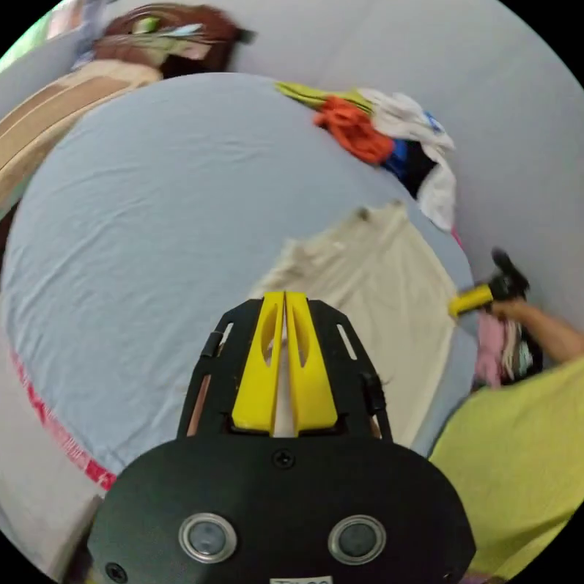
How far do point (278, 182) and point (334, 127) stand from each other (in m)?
0.384

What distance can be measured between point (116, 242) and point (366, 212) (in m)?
0.496

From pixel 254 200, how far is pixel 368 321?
296mm

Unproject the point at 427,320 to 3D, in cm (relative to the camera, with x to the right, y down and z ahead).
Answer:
(33.4, 6.7, 44.3)

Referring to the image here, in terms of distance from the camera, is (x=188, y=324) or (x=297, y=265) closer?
(x=188, y=324)

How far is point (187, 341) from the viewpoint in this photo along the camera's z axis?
0.229 meters

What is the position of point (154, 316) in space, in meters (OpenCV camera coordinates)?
(-0.170, 0.030, 0.221)

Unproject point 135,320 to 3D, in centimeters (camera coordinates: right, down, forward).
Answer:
(-19.3, 3.4, 21.0)

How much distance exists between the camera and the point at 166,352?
0.215 meters

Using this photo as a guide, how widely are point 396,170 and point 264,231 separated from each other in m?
0.630

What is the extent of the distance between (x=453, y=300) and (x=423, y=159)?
1.693 feet

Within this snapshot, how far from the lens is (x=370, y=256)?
418 mm

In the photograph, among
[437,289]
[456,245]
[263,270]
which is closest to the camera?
[263,270]

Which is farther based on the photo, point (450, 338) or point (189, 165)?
point (450, 338)

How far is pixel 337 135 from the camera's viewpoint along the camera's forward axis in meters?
0.548

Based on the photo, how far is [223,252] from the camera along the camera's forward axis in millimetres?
286

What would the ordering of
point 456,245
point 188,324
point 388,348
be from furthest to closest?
point 456,245 > point 388,348 > point 188,324

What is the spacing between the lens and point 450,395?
40.7 cm

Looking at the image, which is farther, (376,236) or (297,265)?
(376,236)

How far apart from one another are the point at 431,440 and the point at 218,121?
0.910 meters

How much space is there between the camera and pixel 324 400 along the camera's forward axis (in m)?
0.066

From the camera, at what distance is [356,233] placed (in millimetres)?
422

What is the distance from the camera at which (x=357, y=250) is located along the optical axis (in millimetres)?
407
